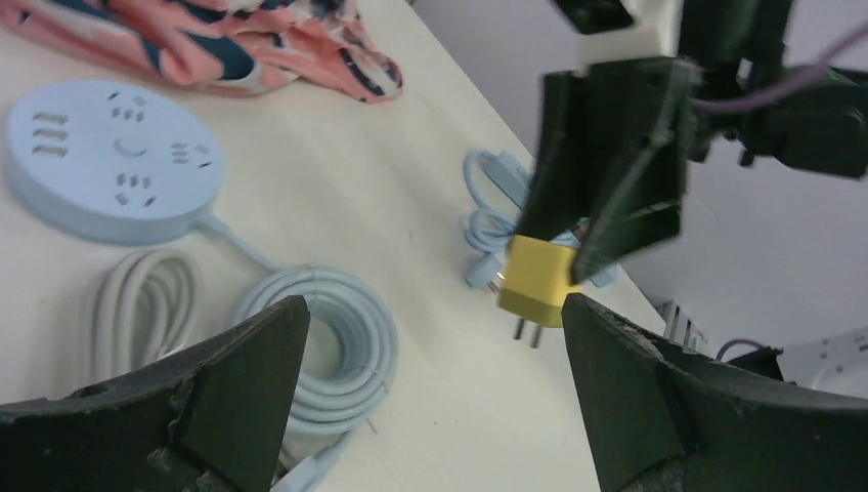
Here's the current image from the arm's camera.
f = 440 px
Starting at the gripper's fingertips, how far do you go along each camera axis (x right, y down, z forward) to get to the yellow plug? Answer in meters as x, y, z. [0.054, 0.002, 0.089]
